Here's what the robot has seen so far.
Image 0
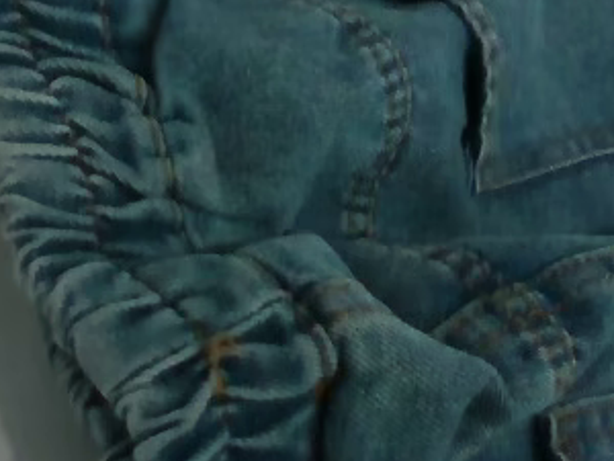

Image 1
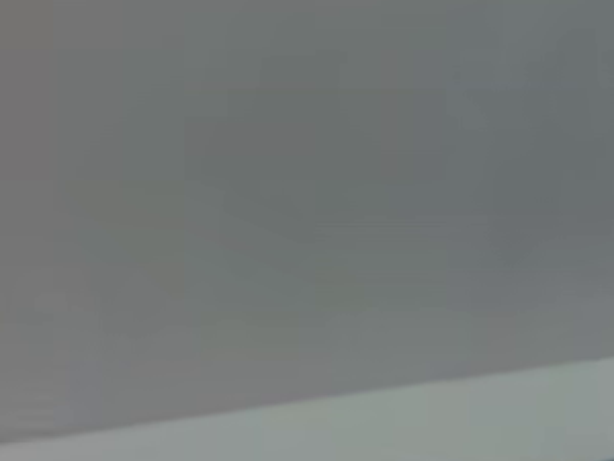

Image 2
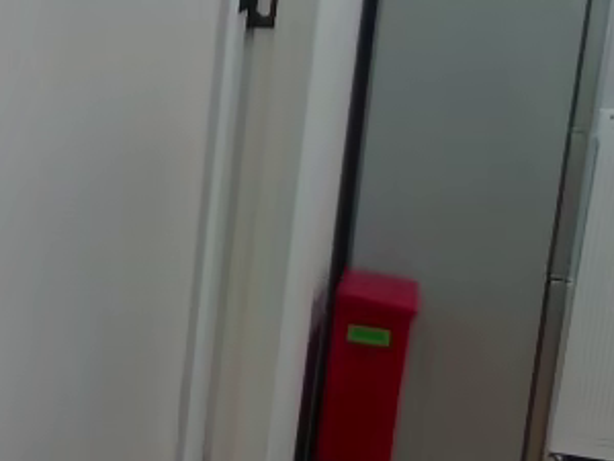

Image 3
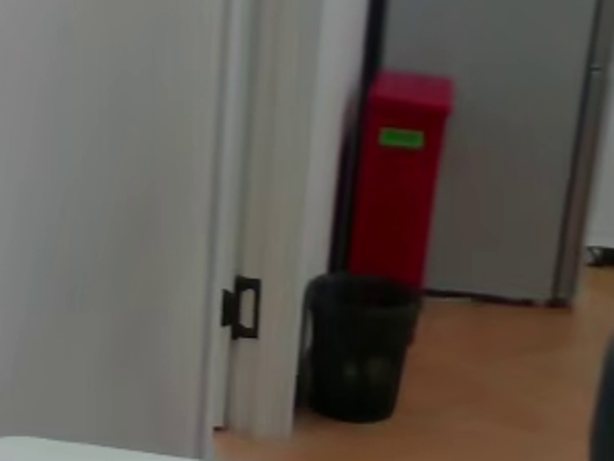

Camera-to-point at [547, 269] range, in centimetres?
340.6 cm
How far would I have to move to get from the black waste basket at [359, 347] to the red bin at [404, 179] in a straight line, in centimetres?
52.2 cm
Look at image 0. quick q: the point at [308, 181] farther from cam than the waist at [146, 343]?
yep
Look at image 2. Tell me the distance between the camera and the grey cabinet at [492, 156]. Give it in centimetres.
329.6 cm
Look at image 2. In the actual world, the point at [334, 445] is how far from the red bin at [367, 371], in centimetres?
19.5 cm
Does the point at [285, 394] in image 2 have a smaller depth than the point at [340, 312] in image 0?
nope
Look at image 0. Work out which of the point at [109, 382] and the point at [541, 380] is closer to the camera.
the point at [109, 382]
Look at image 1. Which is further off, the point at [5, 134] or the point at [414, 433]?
the point at [414, 433]
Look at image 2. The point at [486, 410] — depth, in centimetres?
337.3 cm
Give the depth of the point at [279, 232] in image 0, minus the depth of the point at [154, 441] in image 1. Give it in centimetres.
-14.3 cm
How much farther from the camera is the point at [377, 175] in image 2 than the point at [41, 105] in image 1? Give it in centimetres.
295.5 cm
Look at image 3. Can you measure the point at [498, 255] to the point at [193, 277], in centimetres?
210.0 cm
